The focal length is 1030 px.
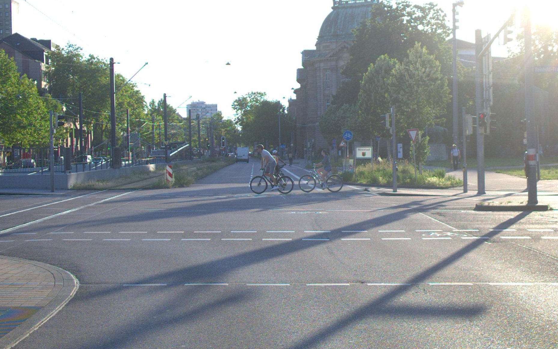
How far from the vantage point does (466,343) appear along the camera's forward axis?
847cm

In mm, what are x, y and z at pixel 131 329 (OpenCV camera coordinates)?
(-1298, 1349, 9073)

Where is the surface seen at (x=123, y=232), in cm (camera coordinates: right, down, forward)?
(-304, 112, 2023)

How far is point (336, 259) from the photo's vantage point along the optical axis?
49.4ft

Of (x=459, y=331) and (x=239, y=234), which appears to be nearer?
(x=459, y=331)

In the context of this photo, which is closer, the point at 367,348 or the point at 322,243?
the point at 367,348

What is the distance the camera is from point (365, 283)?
40.7 feet

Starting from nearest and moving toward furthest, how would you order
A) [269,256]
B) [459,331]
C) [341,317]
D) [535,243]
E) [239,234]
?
[459,331] < [341,317] < [269,256] < [535,243] < [239,234]

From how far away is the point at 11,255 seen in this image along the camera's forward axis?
51.9 feet

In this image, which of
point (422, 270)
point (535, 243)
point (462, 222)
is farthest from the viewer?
point (462, 222)

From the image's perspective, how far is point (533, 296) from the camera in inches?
442

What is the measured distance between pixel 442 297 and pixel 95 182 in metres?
36.3

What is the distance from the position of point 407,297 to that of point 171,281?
2899 millimetres

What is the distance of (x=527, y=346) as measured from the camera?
27.0 feet

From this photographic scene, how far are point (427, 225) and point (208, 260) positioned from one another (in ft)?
26.0

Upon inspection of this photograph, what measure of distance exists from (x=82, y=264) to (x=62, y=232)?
5928 millimetres

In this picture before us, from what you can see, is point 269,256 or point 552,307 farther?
point 269,256

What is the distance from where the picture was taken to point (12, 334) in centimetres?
869

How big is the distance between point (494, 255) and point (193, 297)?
594cm

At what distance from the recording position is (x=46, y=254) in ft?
51.6

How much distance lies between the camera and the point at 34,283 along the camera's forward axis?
1205cm

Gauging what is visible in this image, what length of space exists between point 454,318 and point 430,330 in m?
0.64

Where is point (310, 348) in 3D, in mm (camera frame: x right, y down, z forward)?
(251, 1375, 8204)
